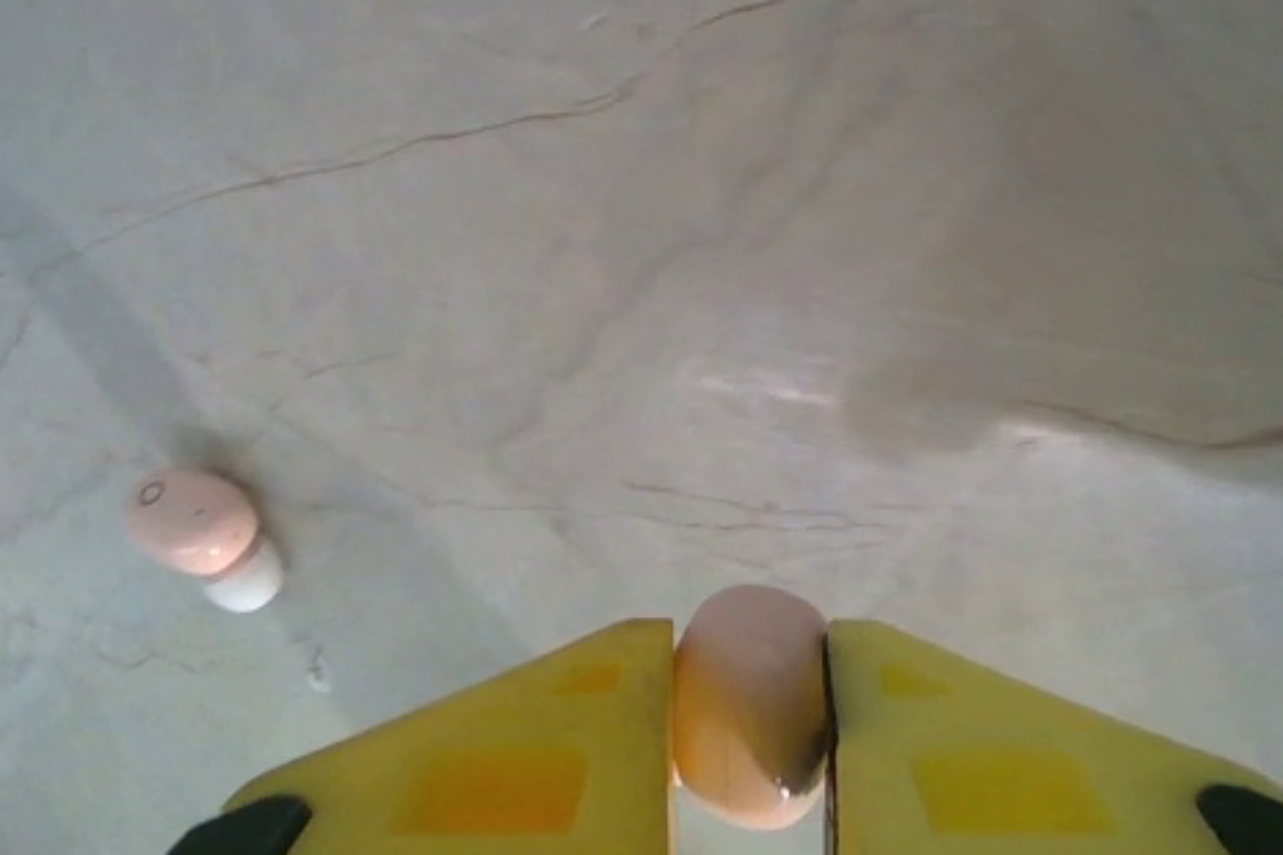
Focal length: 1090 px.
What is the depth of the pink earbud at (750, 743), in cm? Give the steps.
Actual span ≈ 1.8 cm
Edges: (750, 586), (750, 828)
Span in the image = 828 − 586 = 242 px
Distance from the camera = focal length × actual span / span in the image = 1090 × 1.8 / 242 = 8.1 cm
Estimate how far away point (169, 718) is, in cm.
21.8
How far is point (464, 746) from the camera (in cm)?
7.0
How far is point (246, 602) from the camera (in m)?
0.173
